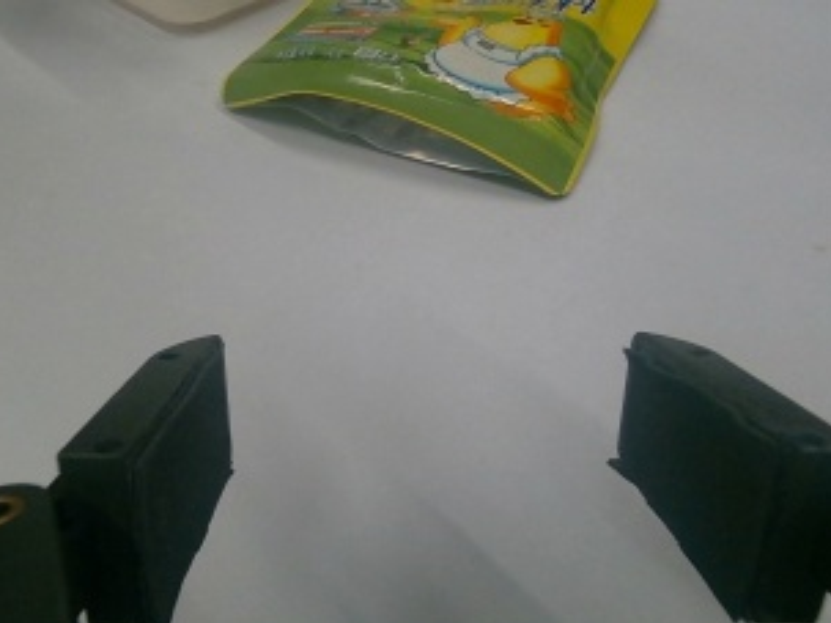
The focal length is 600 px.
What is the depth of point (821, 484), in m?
0.07
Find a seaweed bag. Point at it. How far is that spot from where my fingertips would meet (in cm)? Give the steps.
Where the fingertips would meet: pixel (421, 363), depth ≈ 11.2 cm
Seaweed bag: pixel (462, 80), depth ≈ 21.6 cm
Forward = object depth - fingertip depth = 21.6 - 11.2 = 10.4 cm
Right of the fingertips ≈ 2.3 cm
Down from the fingertips ≈ -9.6 cm
Straight-line distance = √(forward² + right² + down²) = √(10.4² + 2.3² + (-9.6)²) = 14.3 cm
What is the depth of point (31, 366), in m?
0.17
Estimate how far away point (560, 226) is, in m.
0.20
